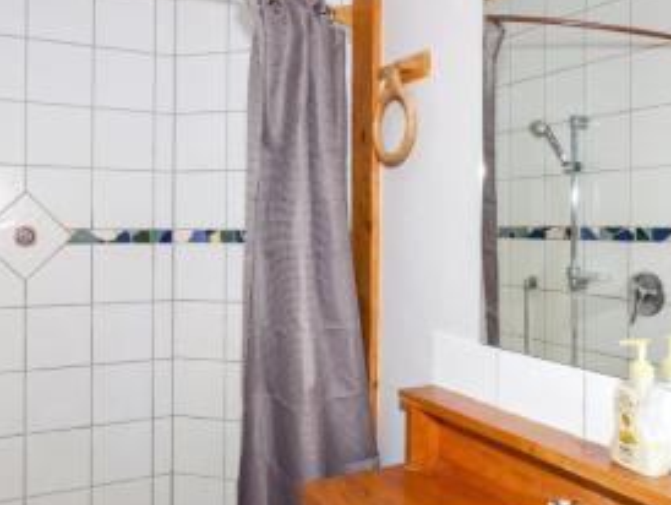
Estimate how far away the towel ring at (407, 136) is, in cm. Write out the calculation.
Edges: (395, 64), (395, 167)
True size ≈ 24.1 cm
Apparent size = 167 - 64 = 103 px
Focal length ≈ 750 px
Depth = focal length × true size / apparent size = 750 × 24.1 / 103 = 175.5 cm
